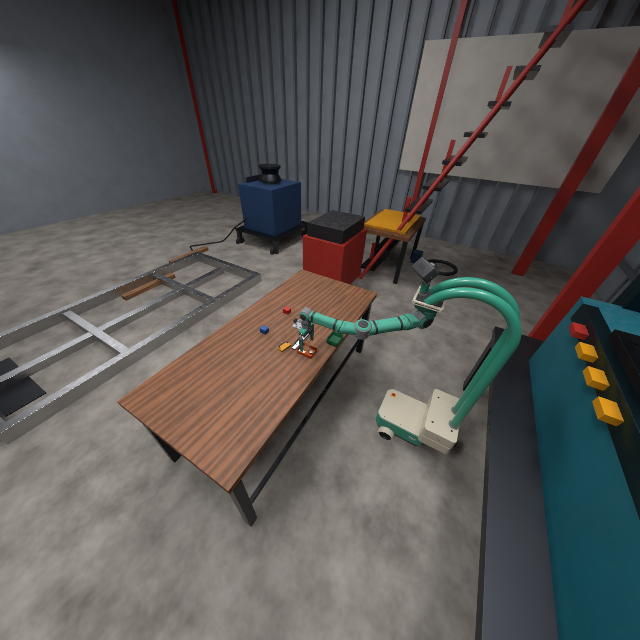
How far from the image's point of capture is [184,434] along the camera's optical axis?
56.15 inches

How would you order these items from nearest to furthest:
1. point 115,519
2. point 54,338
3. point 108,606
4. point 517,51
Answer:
point 108,606
point 115,519
point 54,338
point 517,51

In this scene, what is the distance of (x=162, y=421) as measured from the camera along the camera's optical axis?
1481mm

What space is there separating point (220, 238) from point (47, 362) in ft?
12.807

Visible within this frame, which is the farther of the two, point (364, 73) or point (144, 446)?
point (364, 73)

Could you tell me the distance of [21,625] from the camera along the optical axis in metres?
1.412

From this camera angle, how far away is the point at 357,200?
22.158 ft

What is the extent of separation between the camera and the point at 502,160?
4838mm

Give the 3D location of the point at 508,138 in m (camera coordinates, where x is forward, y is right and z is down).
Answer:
(4.642, 3.469, -3.341)

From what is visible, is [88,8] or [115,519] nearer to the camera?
[115,519]

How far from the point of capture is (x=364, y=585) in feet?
5.188

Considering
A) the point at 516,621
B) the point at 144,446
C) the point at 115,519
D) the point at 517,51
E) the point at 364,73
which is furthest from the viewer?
the point at 364,73

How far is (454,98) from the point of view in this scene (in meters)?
4.718

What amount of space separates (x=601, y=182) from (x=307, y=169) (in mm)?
6042

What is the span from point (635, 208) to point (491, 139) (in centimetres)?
374.2

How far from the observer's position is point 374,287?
4.380m

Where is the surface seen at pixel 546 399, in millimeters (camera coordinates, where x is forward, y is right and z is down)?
(1595, 1432, 503)

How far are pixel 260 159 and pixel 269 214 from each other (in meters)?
3.810

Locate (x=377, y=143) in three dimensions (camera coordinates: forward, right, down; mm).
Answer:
(5834, 1330, -4082)

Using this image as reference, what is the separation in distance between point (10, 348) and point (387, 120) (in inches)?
291.80

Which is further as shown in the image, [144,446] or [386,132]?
[386,132]

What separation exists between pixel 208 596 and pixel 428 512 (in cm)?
154.6

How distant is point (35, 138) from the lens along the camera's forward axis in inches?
216.26
